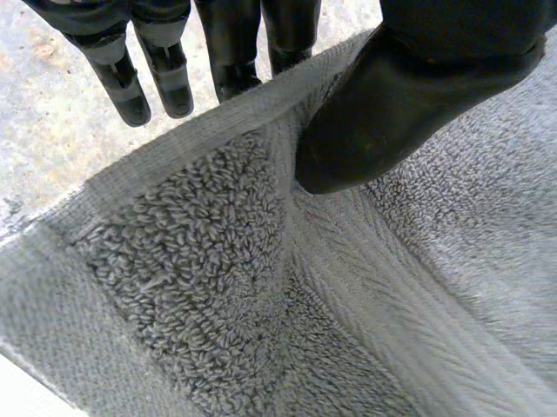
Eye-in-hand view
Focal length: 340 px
What's the depth to the spot at [58, 98]? (Unit: inches) -> 18.7
Using depth, how far is the spot at [25, 123] from the spot at [43, 47]? (Unit: inches) -> 4.2
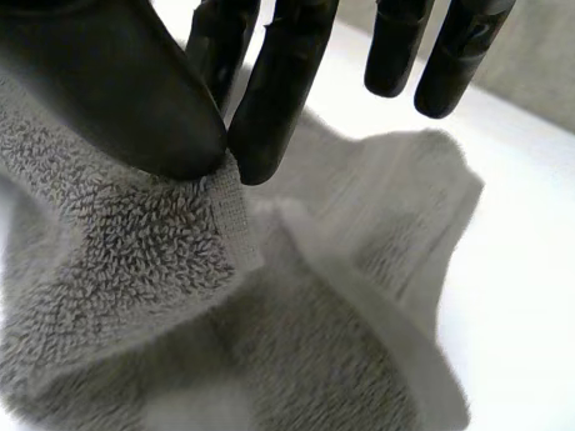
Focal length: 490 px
What's the depth to the spot at [349, 110]? (Unit: inches) -> 20.4
Using depth, how far is the spot at [349, 110] from the spot at [545, 269]? (Unit: inches) -> 9.3
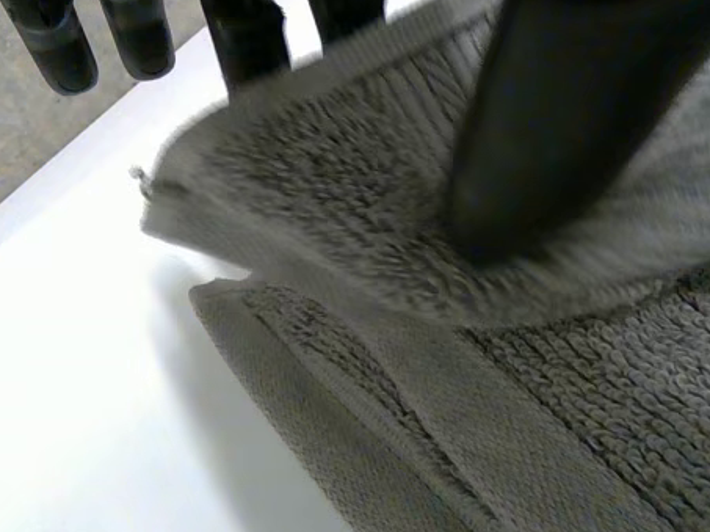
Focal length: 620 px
What's the depth to the spot at [57, 240]? (Unit: inches) -> 14.1
Using depth, how far is the spot at [57, 98] from the spot at [96, 93]? (Unit: inches) -> 1.3
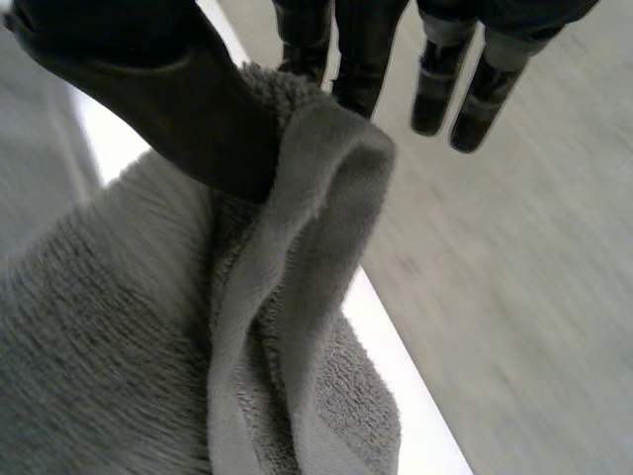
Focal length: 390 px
What's the depth to the spot at [558, 367]? (Unit: inches) -> 20.1
Using depth, how far is the spot at [596, 80] from the spot at [558, 367]? (Unit: inches) -> 14.9
